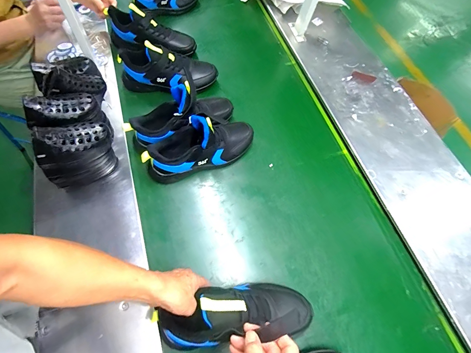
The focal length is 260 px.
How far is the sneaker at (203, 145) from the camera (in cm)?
64.2
